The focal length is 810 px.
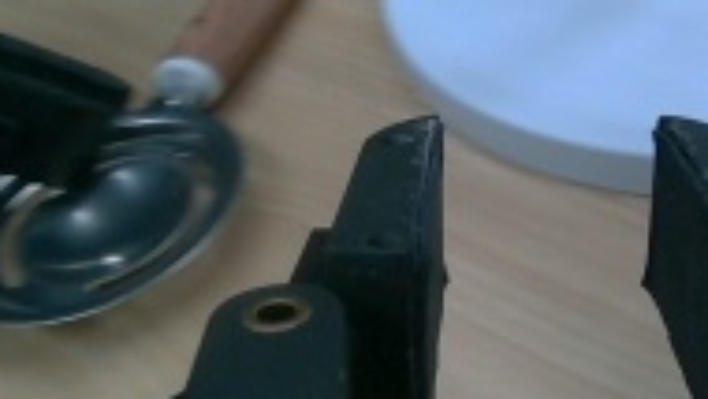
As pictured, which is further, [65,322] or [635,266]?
[65,322]

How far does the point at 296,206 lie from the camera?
8.25 inches

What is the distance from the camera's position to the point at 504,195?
19.1 centimetres

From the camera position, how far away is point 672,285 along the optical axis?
92 mm

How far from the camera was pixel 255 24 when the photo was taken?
0.261 metres

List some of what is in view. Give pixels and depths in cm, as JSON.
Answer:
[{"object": "scoop", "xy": [87, 225], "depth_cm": 20.7}]

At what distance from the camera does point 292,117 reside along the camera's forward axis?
237 millimetres

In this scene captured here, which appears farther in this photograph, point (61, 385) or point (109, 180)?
point (109, 180)

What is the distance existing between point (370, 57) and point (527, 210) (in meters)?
0.084

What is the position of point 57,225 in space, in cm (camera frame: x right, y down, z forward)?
(-6.9, 0.6, 20.9)

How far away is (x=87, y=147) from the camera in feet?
0.699

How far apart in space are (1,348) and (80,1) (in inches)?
6.58

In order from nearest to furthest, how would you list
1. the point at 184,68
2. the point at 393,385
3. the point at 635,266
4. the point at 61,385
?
the point at 393,385 < the point at 635,266 < the point at 61,385 < the point at 184,68

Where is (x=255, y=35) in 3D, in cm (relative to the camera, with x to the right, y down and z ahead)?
(-3.0, -5.2, 26.0)

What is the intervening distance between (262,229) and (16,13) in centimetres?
18.6

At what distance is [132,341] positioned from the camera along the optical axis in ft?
0.635

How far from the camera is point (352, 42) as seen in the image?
257mm

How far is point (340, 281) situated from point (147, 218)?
0.453 ft
